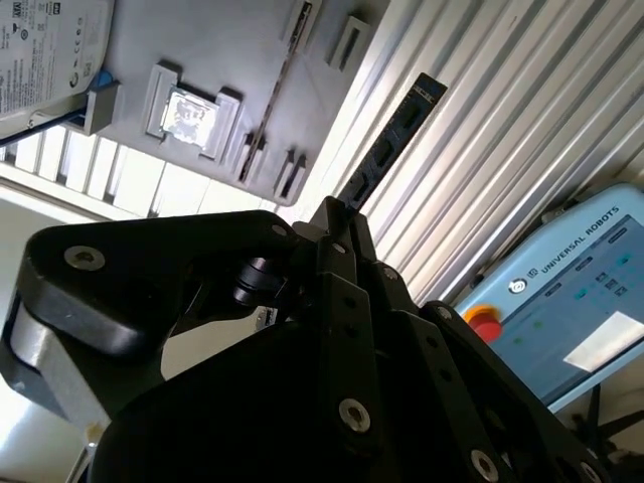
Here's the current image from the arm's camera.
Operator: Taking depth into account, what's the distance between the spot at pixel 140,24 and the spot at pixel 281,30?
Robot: 3.8 in.
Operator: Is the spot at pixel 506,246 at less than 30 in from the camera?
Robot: Yes.
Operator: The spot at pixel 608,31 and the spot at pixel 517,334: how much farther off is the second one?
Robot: 4.5 in.
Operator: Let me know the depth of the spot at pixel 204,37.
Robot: 11.0 in.
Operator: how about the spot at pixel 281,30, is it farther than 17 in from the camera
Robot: No.
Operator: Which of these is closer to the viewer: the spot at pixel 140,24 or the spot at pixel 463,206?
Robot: The spot at pixel 140,24.
